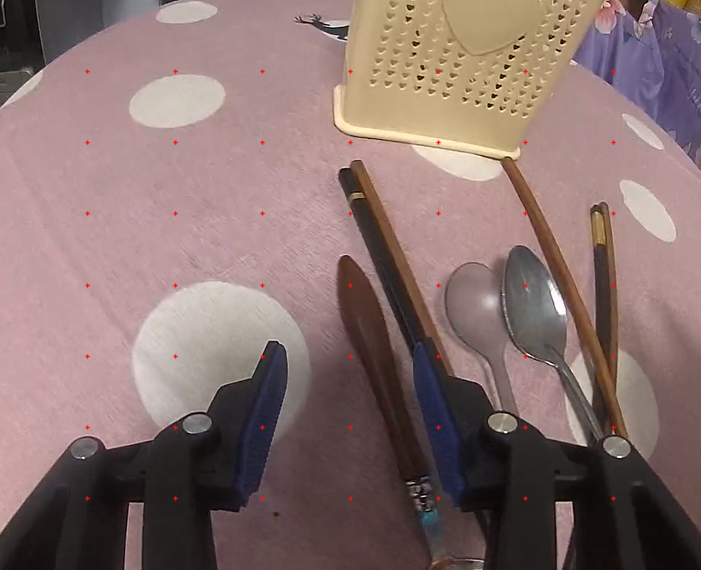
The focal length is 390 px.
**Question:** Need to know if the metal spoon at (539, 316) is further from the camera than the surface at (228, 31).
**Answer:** nope

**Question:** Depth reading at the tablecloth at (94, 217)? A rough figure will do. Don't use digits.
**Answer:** sixteen centimetres

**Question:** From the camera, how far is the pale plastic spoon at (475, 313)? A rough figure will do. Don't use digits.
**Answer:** sixteen centimetres

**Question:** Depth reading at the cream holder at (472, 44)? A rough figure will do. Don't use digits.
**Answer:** eighteen centimetres

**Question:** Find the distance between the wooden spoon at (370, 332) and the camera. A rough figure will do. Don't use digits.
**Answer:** fifteen centimetres

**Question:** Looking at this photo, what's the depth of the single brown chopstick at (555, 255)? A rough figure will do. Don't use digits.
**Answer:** twenty centimetres

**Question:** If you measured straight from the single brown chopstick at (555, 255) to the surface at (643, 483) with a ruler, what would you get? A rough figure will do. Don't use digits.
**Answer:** seventeen centimetres

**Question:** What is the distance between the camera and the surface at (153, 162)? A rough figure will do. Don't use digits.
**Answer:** nineteen centimetres

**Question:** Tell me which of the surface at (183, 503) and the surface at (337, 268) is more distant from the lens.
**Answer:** the surface at (337, 268)

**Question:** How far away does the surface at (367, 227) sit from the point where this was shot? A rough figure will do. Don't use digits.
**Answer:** eighteen centimetres

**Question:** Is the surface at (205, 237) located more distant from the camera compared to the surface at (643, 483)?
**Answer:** yep

